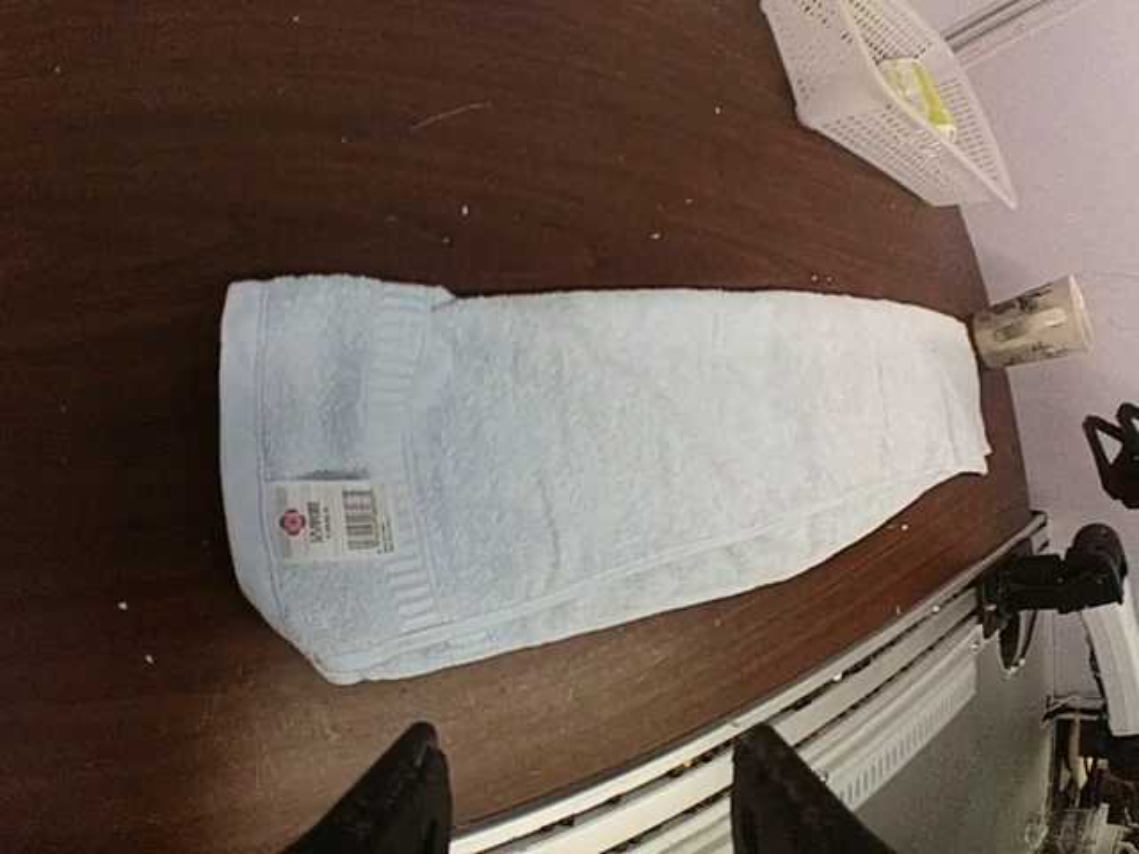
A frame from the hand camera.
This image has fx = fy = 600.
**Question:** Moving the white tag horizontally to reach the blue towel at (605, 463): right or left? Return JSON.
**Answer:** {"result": "right"}

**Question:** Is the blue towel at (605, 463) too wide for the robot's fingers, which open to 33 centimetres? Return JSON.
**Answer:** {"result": false}

